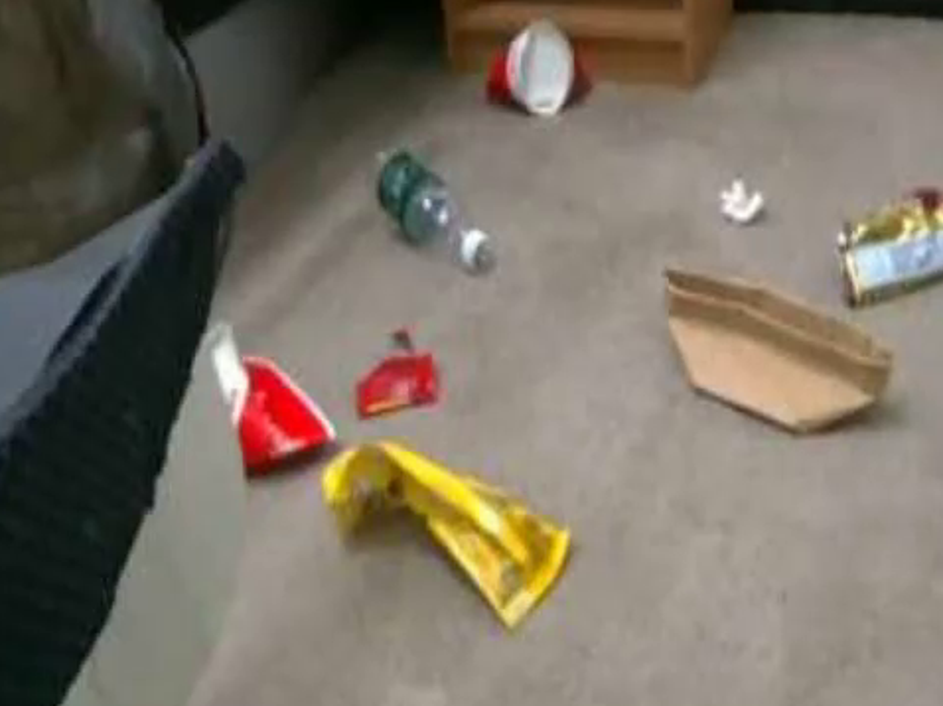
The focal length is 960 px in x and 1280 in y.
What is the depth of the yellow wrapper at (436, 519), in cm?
67.6
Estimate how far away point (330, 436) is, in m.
0.801
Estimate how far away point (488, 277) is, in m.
0.996
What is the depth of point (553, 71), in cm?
132.0
